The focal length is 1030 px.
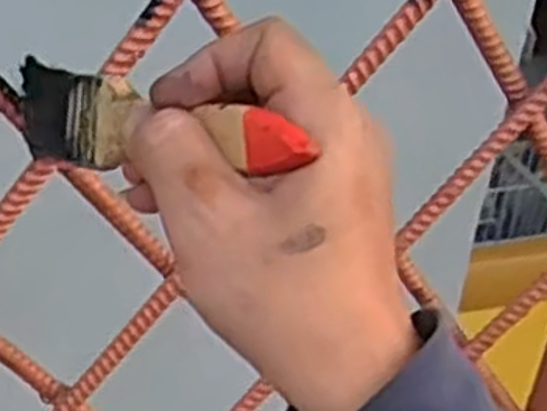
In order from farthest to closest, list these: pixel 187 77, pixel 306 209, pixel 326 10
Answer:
pixel 326 10 → pixel 187 77 → pixel 306 209

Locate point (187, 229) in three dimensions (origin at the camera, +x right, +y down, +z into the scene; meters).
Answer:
(-0.025, 0.007, 0.295)

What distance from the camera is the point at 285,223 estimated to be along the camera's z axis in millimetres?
290

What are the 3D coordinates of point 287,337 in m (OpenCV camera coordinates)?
(0.004, 0.036, 0.291)

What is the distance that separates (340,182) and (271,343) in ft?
0.160

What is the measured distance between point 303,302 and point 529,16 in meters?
0.395

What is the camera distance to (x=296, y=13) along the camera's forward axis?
22.88 inches

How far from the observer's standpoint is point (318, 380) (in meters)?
0.293

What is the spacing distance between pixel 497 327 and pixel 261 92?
33.7 centimetres

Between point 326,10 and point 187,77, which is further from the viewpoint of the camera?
point 326,10

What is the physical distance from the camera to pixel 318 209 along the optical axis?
0.291m

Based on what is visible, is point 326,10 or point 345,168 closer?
point 345,168

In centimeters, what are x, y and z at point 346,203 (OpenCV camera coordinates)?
(2.0, -0.1, 29.4)

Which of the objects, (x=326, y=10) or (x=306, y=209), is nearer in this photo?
(x=306, y=209)

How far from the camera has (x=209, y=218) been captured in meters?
0.292

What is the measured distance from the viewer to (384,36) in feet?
1.501

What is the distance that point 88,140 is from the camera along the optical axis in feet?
1.226

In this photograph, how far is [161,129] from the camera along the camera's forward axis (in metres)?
0.307

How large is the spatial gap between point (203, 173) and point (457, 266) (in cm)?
46.1

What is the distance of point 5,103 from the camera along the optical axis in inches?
16.71

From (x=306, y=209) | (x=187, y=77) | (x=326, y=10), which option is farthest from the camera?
(x=326, y=10)

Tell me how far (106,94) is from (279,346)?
0.123 meters

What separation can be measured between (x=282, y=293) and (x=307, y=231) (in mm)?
19
